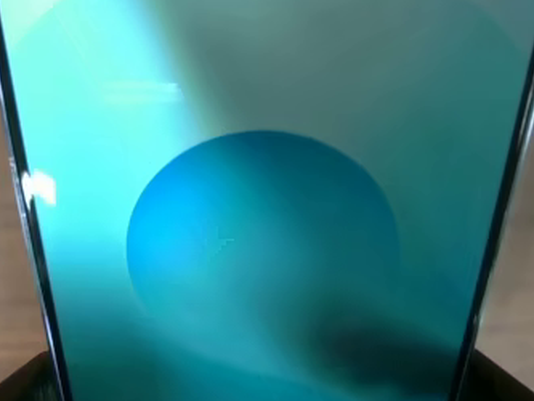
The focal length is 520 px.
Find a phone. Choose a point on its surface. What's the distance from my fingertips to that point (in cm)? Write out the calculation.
Where the fingertips would meet: pixel (254, 379), depth ≈ 9.5 cm
Phone: pixel (270, 68), depth ≈ 7.1 cm
Ahead = object depth - fingertip depth = 7.1 - 9.5 = -2.4 cm
Right of the fingertips ≈ 0.2 cm
Down from the fingertips ≈ -5.1 cm
Straight-line distance = sqrt(ahead^2 + right^2 + down^2) = sqrt((-2.4)^2 + 0.2^2 + (-5.1)^2) = 5.6 cm
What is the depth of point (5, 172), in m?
0.20
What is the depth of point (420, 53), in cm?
7.1
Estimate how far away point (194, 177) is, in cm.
7.7
